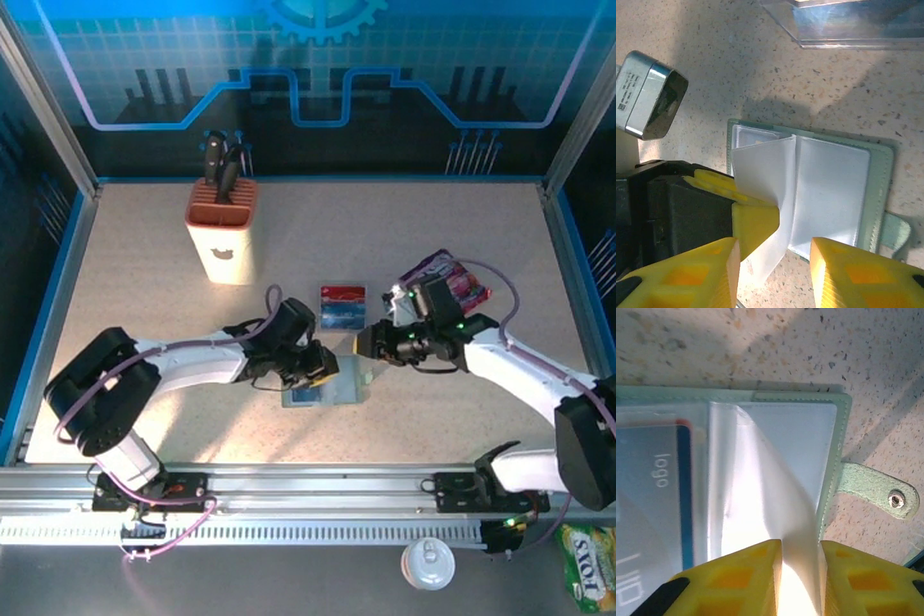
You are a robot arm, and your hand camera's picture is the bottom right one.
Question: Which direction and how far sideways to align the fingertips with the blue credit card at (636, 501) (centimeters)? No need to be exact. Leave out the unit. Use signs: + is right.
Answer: -5

